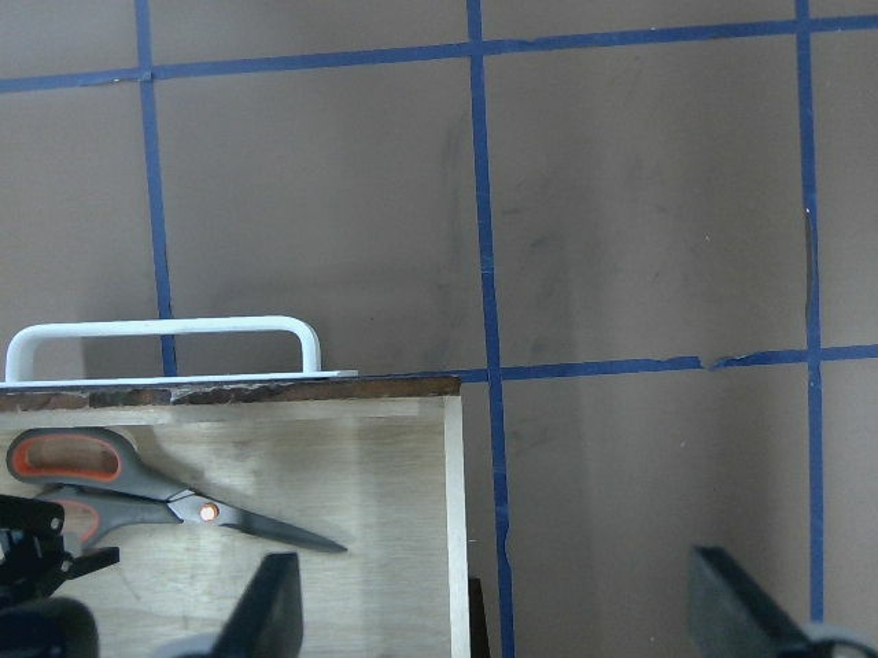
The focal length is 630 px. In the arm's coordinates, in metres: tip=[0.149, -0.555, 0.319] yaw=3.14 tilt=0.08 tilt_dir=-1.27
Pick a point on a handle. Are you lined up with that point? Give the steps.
Handle: pixel (96, 458)
Spot straight below the gripper: (470, 400)
Offset right in the image ~ -0.220 m
Offset up in the image ~ -0.016 m
Image right, in the arm's axes = (cos(yaw), sin(yaw)) = (cos(3.14), sin(3.14)) = (-1.000, 0.002)
Image up, in the arm's axes = (-sin(yaw), cos(yaw)) = (-0.002, -1.000)
Move = offset right * image right + offset up * image up = -0.220 * (-1.000, 0.002) + (-0.016) * (-0.002, -1.000) = (0.220, 0.016) m
Goal = tip + move = (0.149, -0.555) + (0.220, 0.016) = (0.369, -0.539) m
Distance to move = sqrt(0.220**2 + 0.016**2) = 0.221 m
Lined up (within 0.02 m)? 0.221 >= 0.02, so no
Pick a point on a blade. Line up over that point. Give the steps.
Blade: pixel (187, 507)
Spot straight below the gripper: (470, 400)
Offset right in the image ~ -0.166 m
Offset up in the image ~ -0.045 m
Image right, in the arm's axes = (cos(yaw), sin(yaw)) = (cos(3.14), sin(3.14)) = (-1.000, 0.002)
Image up, in the arm's axes = (-sin(yaw), cos(yaw)) = (-0.002, -1.000)
Move = offset right * image right + offset up * image up = -0.166 * (-1.000, 0.002) + (-0.045) * (-0.002, -1.000) = (0.166, 0.045) m
Goal = tip + move = (0.149, -0.555) + (0.166, 0.045) = (0.315, -0.510) m
Distance to move = sqrt(0.166**2 + 0.045**2) = 0.172 m
Lined up already (within 0.02 m)? 0.172 >= 0.02, so no
